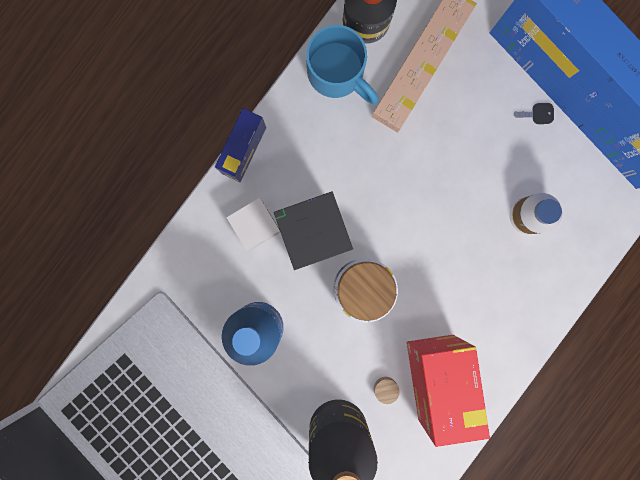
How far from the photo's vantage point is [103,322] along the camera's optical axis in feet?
3.61

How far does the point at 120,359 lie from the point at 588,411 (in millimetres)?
1161

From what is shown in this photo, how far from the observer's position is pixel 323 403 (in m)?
1.10

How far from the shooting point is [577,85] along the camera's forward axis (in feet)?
3.31

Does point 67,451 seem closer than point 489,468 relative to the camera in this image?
Yes

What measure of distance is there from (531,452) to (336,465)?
111.5cm

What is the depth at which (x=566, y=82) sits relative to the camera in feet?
3.38

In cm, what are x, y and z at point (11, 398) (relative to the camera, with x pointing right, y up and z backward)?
(-67.7, -34.8, -183.8)

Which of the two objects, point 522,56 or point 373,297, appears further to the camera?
point 522,56

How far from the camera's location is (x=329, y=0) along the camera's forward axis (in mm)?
1863

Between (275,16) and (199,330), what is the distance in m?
0.98

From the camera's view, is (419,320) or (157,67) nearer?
(419,320)

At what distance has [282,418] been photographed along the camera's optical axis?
3.608 feet

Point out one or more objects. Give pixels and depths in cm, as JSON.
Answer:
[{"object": "box", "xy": [241, 145], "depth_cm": 102.3}]

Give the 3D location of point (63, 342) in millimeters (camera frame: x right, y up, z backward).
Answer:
(-564, -225, -1841)

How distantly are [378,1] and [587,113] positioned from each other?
11.78 inches

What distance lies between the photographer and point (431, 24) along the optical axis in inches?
42.46

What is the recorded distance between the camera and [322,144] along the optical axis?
3.638 feet
